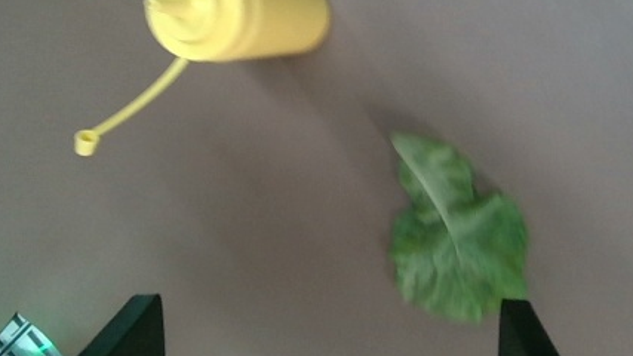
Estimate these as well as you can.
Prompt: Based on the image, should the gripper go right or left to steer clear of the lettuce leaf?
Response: left

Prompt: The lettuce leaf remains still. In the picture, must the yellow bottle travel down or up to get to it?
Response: down

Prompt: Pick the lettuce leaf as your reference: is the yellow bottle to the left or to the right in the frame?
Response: left

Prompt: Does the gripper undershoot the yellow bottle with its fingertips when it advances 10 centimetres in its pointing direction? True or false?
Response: true

